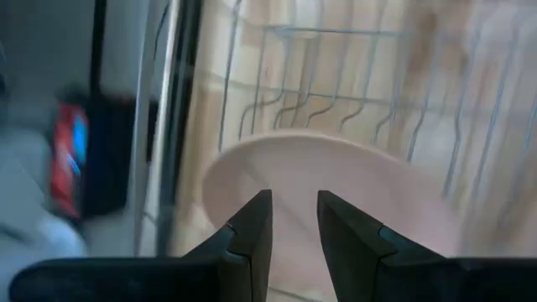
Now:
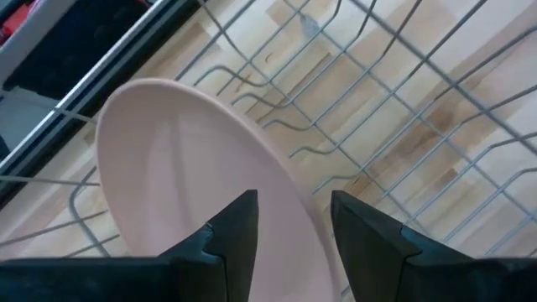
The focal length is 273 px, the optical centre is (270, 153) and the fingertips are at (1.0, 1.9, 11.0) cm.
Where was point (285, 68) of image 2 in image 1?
[287, 72]
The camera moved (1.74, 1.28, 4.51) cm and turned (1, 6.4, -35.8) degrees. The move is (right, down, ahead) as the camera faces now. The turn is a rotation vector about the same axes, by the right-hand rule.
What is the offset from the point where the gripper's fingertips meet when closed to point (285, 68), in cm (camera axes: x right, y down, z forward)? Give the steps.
Match in image 1: (287, 72)
Lens distortion: small
Without the rotation = (287, 72) rotated by (-1, -6.4, 35.8) degrees = (301, 93)
Parallax in y = 93 - 68 = 25 px
Pixels from centre = 93 - 153 = -60 px
Depth = (focal length * move down - pixels from centre * move ahead) / parallax = (273 * 1.28 - (-60) * 4.51) / 25 = (349.44 - (-270.6)) / 25 = 620.04 / 25 = 24.8 cm
Right of the camera = (x - centre x) * depth / focal length = (285 - 270) * 24.8 / 273 = 1.4 cm
Down from the camera = (y - centre y) * depth / focal length = (68 - 153) * 24.8 / 273 = -7.7 cm
Offset = (right, down, depth) - fingertips = (1.4, -7.7, 24.8) - (1.0, 1.9, 11.0) = (0.4, -9.6, 13.8) cm
Is that point where the fingertips would close? no
